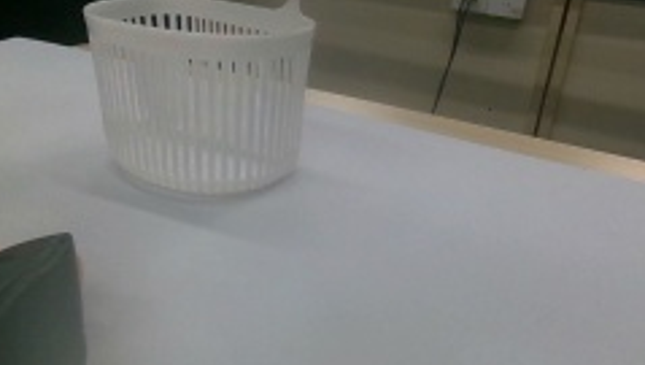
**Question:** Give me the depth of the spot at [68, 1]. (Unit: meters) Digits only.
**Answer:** 1.149

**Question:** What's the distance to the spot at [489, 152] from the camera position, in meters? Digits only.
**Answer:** 0.426

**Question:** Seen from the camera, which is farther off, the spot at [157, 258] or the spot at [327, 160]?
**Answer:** spot at [327, 160]

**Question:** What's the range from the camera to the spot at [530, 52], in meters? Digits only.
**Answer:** 1.449

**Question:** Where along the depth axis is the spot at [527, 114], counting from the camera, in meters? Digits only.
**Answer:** 1.509

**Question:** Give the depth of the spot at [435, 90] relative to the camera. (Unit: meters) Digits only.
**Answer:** 1.590

